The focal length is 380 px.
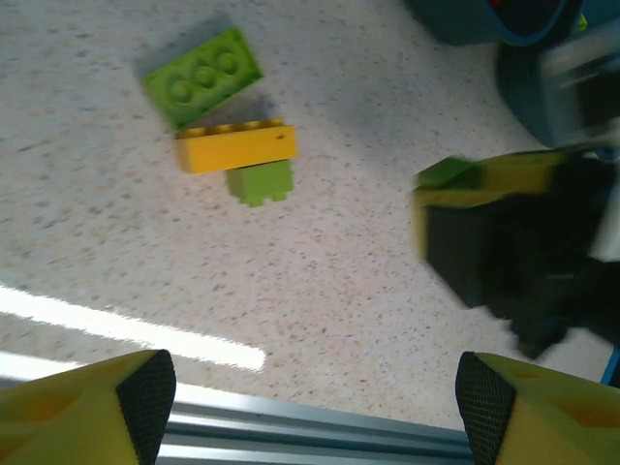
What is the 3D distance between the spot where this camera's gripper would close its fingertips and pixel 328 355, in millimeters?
229

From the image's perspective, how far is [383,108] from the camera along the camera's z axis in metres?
0.289

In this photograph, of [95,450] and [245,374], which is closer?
[95,450]

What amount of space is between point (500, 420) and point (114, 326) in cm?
21.5

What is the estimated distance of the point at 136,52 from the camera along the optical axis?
20.0 centimetres

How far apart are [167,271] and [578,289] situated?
0.211 metres

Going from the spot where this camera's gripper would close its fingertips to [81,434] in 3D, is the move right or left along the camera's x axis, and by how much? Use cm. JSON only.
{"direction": "left", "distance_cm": 3.7}

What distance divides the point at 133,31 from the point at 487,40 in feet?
0.761

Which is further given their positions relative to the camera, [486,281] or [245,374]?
[245,374]

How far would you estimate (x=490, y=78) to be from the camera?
1.129ft

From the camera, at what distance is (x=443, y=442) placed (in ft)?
1.409

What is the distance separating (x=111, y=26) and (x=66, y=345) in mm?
175

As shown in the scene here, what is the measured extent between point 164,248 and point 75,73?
0.103m

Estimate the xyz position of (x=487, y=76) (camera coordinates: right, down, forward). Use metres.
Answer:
(0.162, -0.142, 0.341)

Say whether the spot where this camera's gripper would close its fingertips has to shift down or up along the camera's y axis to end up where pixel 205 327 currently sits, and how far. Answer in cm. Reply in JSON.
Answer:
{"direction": "down", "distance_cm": 3.0}

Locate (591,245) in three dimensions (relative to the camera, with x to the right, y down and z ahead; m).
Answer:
(0.102, 0.005, 0.135)

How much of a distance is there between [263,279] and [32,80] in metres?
0.170

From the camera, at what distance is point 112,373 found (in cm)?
7.5

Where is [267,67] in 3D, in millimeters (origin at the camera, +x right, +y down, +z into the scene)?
(-27, -104, 238)

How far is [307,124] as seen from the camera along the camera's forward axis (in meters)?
0.260

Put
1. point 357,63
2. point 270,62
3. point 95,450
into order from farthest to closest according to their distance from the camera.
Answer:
1. point 357,63
2. point 270,62
3. point 95,450

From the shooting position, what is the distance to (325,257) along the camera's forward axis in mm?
290

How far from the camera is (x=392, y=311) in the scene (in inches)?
13.37

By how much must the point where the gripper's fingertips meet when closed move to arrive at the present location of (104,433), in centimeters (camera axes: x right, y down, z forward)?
(-3.6, 0.0, -2.9)

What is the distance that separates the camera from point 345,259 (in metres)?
0.300

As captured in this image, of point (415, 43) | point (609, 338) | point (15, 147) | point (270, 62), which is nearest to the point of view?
point (609, 338)

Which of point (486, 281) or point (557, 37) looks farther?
point (557, 37)
